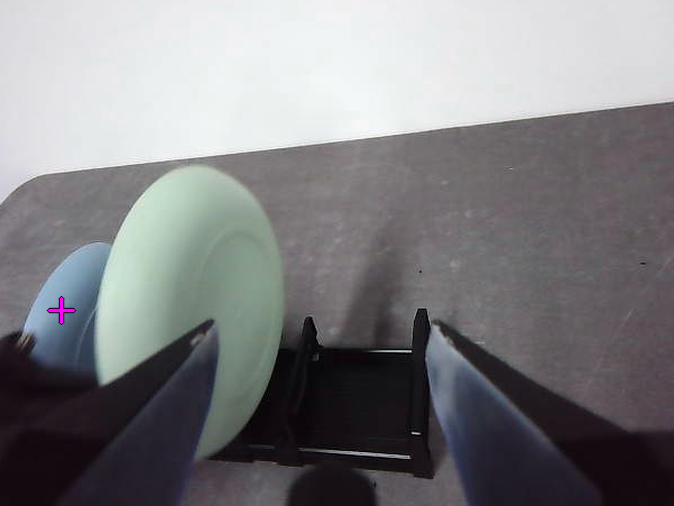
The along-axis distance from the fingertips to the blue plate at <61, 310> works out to 260 mm.
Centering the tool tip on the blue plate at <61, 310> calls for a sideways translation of 214 mm to the left.
